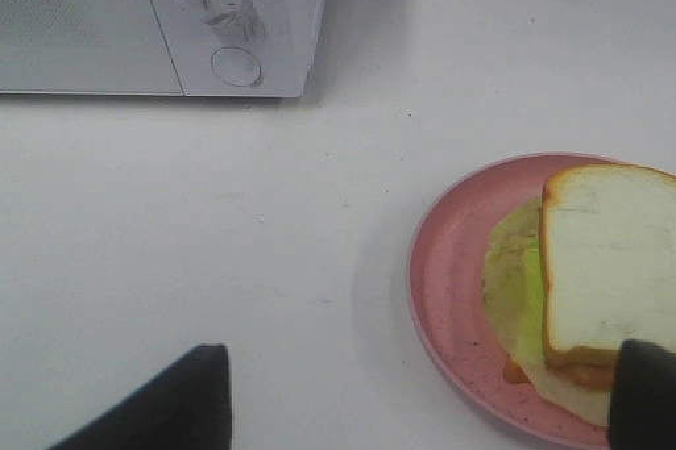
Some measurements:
(1) In a straight line, how far is the round button located at <235, 66> from the fingertips (centimetres)? Round it. Leave out the unit.
Solution: 42
(2) how far left-right is the sandwich relative to the hand
Give it in centimetres. Round it. Leave out the unit. Use signs: + is right.
Solution: +11
(3) The pink plate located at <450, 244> is on the left or the right of the end effector?
Solution: right
